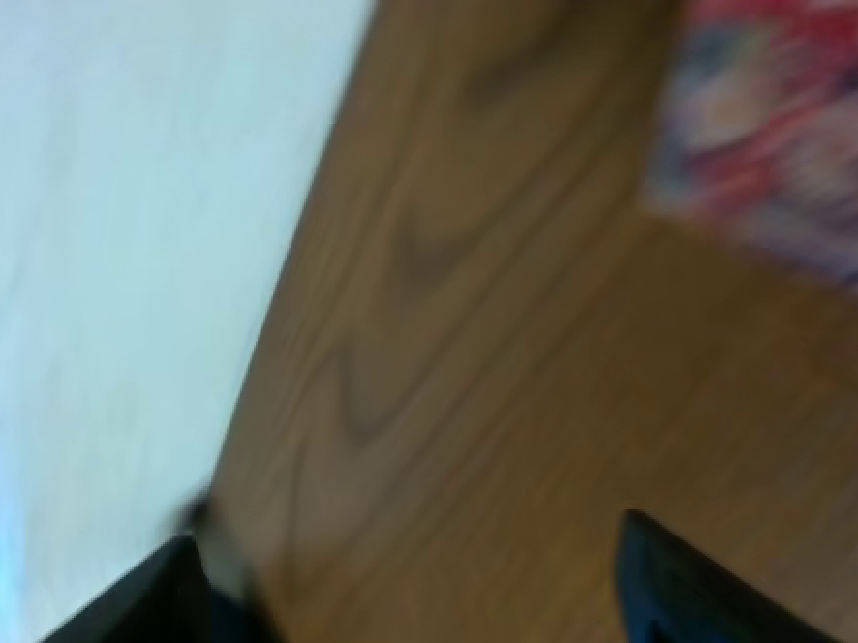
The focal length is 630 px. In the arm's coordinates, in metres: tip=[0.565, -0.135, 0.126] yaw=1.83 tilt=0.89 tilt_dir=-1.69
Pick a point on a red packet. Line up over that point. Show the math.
Red packet: pixel (837, 148)
Spot straight below the gripper: (736, 426)
Gap right in the picture ~ 0.019 m
Gap up in the picture ~ 0.076 m
Picture right, in the arm's axes = (cos(yaw), sin(yaw)) = (cos(1.83), sin(1.83)) = (-0.256, 0.967)
Picture up, in the arm's axes = (-sin(yaw), cos(yaw)) = (-0.967, -0.256)
Move = gap right * picture right + gap up * picture up = 0.019 * (-0.256, 0.967) + 0.076 * (-0.967, -0.256) = (-0.078, -0.001) m
New position = tip + move = (0.565, -0.135) + (-0.078, -0.001) = (0.487, -0.136) m
Distance to move = sqrt((-0.078)**2 + (-0.001)**2) = 0.078 m
Already lined up (within 0.02 m)? 0.078 >= 0.02, so no
